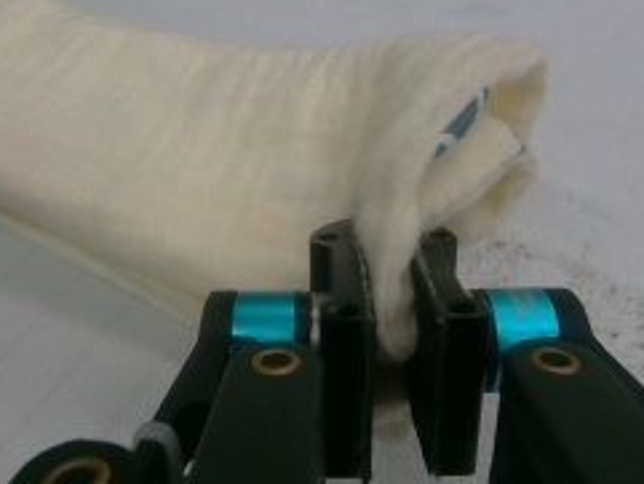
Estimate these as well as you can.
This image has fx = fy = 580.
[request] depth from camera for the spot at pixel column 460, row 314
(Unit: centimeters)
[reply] ~7.7 cm.
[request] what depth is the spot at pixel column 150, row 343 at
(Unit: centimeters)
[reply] ~14.1 cm.
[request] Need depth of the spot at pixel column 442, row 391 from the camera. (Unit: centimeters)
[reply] ~7.8 cm.
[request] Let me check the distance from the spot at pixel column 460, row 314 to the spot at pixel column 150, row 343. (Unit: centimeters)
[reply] ~9.0 cm.
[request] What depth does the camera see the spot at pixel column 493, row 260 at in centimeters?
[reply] ~14.3 cm.
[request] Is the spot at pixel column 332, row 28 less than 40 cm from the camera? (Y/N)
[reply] Y.
